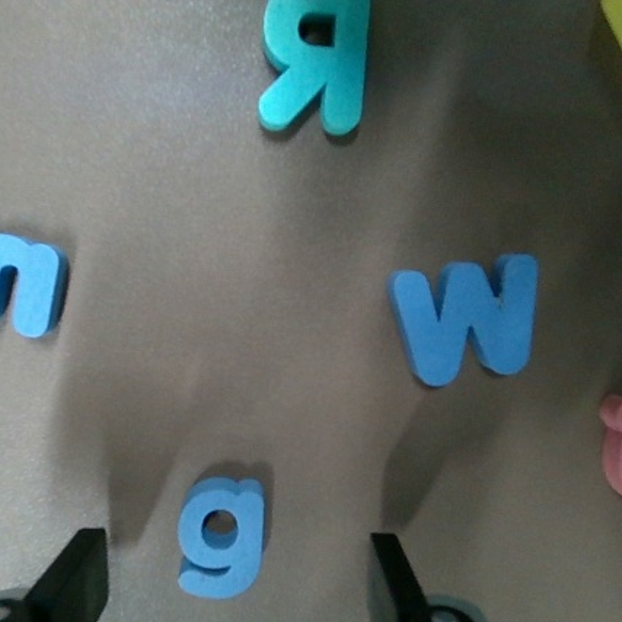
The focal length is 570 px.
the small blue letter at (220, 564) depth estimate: 157 mm.
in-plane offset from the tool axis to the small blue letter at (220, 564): Left 4 mm and up 5 mm.
